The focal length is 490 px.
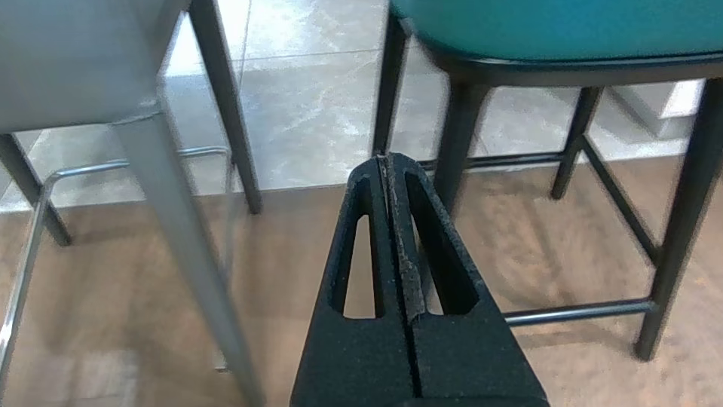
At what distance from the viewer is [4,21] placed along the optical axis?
0.297m

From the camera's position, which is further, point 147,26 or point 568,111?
point 568,111

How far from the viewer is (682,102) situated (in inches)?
41.67

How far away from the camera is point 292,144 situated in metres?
1.181

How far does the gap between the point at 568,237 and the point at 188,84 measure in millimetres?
1076

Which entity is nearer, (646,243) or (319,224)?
(646,243)

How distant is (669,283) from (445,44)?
515mm

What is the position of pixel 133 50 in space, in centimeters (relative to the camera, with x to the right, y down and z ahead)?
(-16.1, -10.8, 33.4)

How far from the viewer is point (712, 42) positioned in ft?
1.236

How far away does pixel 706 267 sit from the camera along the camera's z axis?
0.913m

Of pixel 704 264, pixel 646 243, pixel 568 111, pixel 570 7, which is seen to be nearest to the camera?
pixel 570 7

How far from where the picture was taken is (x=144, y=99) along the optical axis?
0.360m

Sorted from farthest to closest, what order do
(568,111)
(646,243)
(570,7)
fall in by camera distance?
(568,111) → (646,243) → (570,7)

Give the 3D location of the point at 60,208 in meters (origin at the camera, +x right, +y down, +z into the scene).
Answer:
(-0.650, 0.011, 1.028)

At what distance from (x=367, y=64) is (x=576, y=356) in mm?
978

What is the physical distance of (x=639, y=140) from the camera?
3.842 ft

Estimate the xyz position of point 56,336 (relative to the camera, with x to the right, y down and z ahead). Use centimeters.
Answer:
(-52.2, 22.8, 82.1)

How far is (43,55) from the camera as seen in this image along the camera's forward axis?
1.042ft

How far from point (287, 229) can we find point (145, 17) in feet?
2.126

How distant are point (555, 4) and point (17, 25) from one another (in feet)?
1.185

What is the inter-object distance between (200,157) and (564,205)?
0.827m

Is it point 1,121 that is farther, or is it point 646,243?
point 646,243

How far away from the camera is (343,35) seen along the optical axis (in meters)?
1.573
